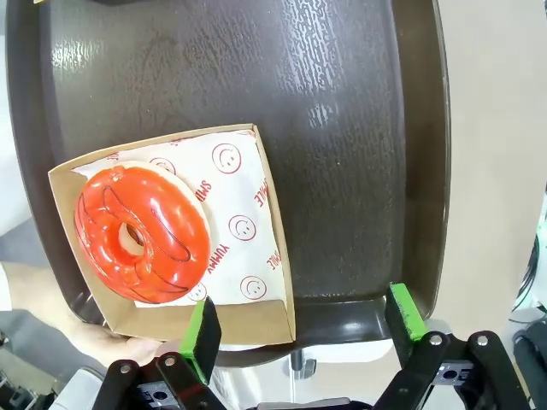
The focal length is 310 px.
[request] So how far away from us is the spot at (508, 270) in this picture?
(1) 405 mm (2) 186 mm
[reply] (1)
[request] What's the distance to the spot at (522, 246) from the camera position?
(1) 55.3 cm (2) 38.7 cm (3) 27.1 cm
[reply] (2)
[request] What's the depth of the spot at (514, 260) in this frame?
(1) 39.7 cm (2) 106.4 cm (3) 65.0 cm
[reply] (1)
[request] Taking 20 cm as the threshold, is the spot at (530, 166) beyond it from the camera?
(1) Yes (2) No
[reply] (1)
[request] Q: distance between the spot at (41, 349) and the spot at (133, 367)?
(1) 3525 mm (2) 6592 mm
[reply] (1)
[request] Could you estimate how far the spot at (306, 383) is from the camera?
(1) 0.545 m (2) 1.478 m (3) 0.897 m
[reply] (1)
